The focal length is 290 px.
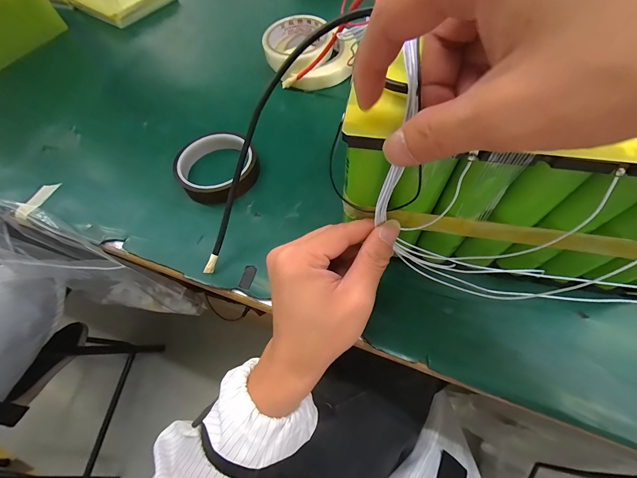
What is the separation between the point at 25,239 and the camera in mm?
402

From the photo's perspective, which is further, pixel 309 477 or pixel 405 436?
pixel 405 436

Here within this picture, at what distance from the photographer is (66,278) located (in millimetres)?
502

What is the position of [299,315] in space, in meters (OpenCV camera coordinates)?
(-0.012, 0.048, 0.181)

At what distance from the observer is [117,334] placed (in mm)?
965

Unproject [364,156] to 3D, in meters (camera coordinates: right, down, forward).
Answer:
(0.029, -0.052, 0.181)

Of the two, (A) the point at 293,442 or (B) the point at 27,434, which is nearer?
(A) the point at 293,442

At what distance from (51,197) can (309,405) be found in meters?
0.37

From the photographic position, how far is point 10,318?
473 mm

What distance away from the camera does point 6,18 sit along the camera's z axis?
380 mm

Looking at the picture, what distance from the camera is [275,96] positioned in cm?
40.3

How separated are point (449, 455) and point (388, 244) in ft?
1.00

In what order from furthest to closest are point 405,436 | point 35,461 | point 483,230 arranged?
point 35,461
point 405,436
point 483,230

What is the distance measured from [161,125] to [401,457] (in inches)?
20.89

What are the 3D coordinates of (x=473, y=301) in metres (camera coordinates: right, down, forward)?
(0.135, 0.054, 0.249)

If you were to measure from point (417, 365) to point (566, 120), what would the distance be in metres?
0.20

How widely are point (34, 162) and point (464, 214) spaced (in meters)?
0.51

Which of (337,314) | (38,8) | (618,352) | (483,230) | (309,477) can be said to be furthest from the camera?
(38,8)

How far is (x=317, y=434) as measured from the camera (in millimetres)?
318

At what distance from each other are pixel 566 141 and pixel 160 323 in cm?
120.4

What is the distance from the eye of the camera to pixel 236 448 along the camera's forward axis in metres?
0.19

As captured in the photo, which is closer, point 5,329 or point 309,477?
point 309,477

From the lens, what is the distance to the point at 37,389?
705mm
